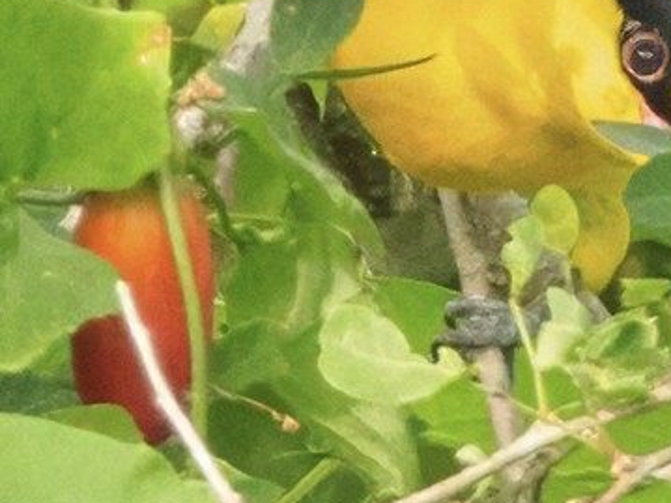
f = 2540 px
**Question:** Along its longest axis, how long is the red fruit?
**Answer:** It measures roughly 4.5cm.

